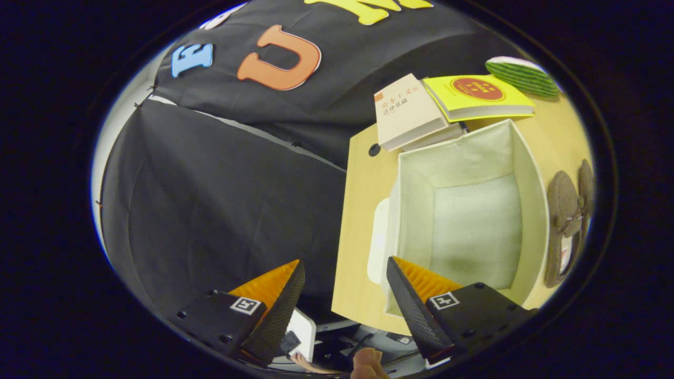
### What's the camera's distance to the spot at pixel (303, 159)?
86.4 centimeters

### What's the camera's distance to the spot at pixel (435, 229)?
30.7 centimeters

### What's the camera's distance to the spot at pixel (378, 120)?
41.0 centimeters

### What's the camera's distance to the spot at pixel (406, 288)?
8.7 centimeters

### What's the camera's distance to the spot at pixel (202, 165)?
56.7 centimeters

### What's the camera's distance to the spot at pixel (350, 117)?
64.0 centimeters

